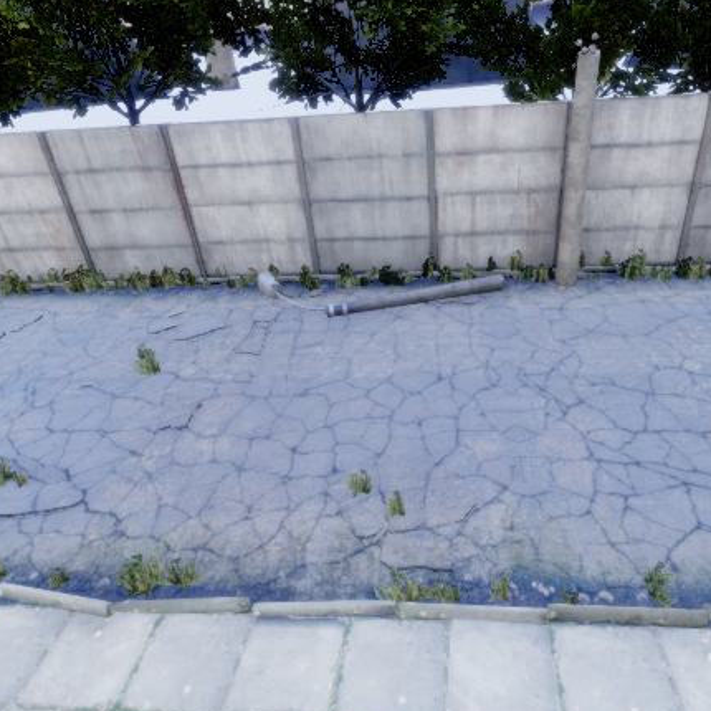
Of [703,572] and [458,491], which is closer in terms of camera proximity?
[703,572]

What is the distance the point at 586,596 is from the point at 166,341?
358 inches

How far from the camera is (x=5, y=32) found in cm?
1564

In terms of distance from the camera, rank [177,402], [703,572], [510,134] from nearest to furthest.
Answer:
[703,572] → [177,402] → [510,134]

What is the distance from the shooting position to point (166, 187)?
13.4 m

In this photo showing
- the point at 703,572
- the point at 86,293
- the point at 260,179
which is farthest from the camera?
the point at 86,293

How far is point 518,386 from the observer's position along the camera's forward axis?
8582 millimetres

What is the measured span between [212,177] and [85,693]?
10.8 metres

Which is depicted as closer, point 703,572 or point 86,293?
point 703,572

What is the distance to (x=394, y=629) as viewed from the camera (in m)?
5.24

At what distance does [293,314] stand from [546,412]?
242 inches

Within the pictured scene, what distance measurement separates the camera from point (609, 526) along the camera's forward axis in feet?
19.4

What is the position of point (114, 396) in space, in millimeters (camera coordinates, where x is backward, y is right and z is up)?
(-9767, -4166, -716)

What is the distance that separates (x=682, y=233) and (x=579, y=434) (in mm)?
7394

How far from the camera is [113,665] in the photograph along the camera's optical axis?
537cm

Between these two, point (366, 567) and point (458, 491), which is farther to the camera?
point (458, 491)

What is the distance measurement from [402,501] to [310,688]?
2195mm

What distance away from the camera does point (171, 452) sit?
8.18 meters

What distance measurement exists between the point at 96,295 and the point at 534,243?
11051 millimetres

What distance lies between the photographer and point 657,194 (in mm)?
11426

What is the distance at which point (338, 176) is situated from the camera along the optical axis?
12503mm

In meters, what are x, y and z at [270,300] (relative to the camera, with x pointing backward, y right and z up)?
(-12.78, -1.94, 1.31)

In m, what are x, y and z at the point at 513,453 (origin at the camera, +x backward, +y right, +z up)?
(-7.20, 2.23, -1.38)
